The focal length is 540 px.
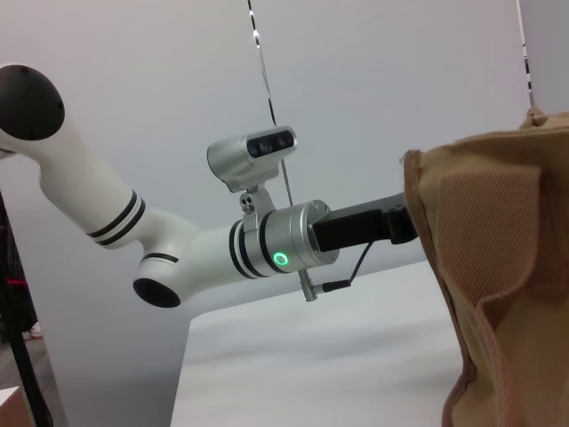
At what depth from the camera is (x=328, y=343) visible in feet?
2.004

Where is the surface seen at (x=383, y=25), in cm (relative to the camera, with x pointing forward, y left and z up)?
(82.2, -14.1, 28.8)

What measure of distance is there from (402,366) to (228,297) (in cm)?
37.8

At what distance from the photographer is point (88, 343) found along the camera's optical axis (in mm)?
823

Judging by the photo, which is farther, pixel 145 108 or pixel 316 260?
pixel 145 108

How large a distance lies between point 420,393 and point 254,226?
0.700 feet

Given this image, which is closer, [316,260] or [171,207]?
[316,260]

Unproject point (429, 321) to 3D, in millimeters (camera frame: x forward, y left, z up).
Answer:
(616, -159, -121)

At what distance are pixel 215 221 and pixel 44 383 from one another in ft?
6.557

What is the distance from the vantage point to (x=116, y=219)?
553 mm

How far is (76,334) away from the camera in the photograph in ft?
2.688

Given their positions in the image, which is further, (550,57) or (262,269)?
(550,57)

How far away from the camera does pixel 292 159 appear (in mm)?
835

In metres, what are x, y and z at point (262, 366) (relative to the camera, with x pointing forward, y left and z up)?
(0.589, 0.030, -0.165)

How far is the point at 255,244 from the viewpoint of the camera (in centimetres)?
52.7

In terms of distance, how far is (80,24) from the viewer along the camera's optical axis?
2.549 feet

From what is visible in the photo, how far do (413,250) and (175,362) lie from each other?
0.417 meters

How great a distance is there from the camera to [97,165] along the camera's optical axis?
21.27 inches

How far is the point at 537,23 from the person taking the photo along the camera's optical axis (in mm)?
826

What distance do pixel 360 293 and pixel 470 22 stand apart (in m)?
0.450

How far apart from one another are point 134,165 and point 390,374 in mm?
497
